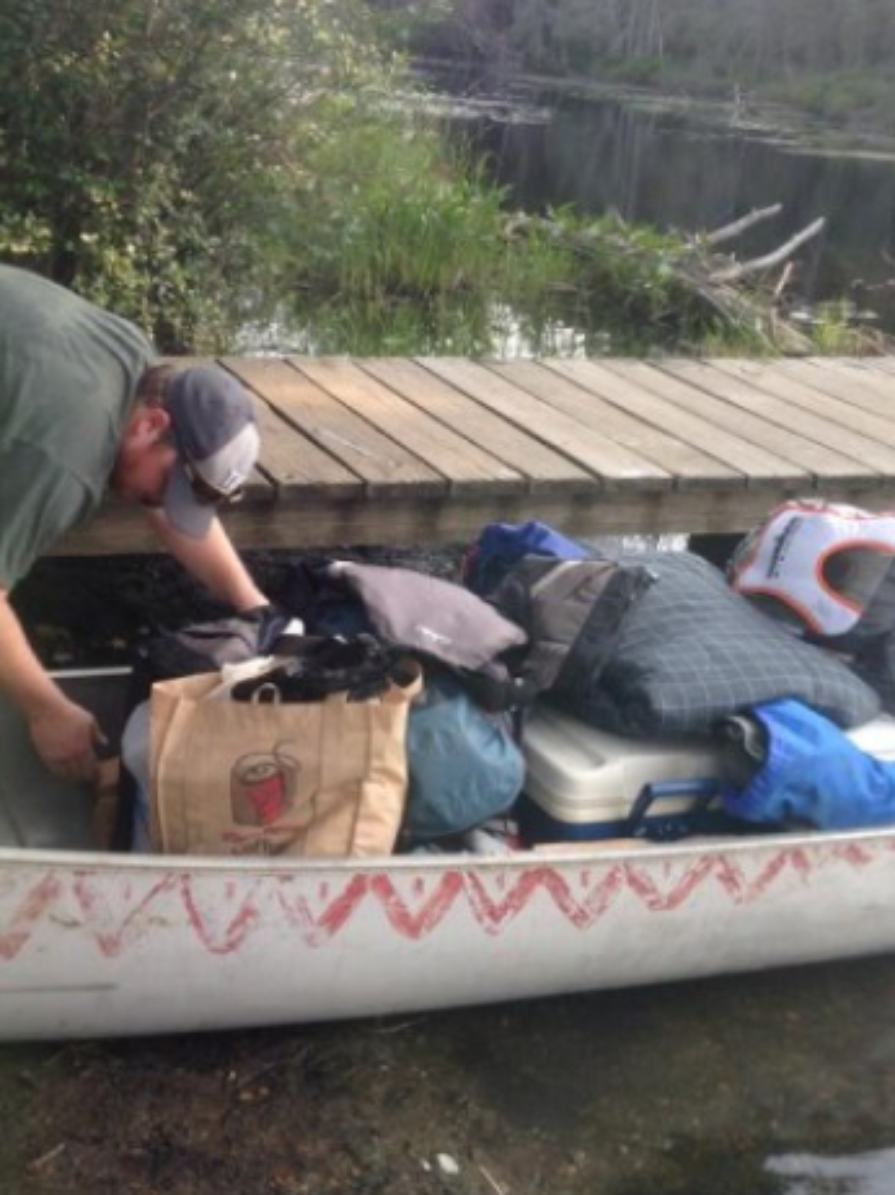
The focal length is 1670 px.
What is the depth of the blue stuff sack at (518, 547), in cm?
452.3
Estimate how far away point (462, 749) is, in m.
3.75
